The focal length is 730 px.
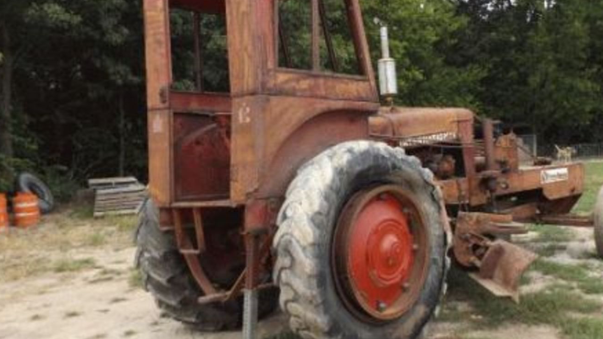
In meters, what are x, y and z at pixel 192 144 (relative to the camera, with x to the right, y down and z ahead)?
(-0.81, -0.19, 5.39)

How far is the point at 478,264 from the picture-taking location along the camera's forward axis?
5.87 m

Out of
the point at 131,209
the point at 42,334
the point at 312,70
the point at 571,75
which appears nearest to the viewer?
the point at 312,70

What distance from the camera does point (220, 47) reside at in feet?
32.3

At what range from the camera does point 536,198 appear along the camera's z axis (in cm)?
815

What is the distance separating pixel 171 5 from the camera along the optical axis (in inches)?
225

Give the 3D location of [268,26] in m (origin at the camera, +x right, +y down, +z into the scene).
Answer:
(-0.21, -0.89, 4.50)

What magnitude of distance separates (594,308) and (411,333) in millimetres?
1938

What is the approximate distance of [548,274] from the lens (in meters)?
7.20

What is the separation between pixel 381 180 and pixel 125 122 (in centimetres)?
1680

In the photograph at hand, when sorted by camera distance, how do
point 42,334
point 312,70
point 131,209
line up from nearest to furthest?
point 312,70, point 42,334, point 131,209

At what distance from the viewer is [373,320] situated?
4.61m

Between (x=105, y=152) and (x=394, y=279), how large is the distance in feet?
56.8

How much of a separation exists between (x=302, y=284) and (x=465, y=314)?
7.23ft

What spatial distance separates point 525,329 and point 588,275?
2002 millimetres

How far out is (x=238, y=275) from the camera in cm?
571

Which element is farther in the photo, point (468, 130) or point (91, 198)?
point (91, 198)

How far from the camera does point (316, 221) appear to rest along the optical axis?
422cm

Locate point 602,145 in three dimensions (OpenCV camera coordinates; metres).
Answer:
(16.93, -1.36, 39.99)

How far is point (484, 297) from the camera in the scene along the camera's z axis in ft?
20.8

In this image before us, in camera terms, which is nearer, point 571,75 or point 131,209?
point 131,209

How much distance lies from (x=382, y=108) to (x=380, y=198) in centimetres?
178
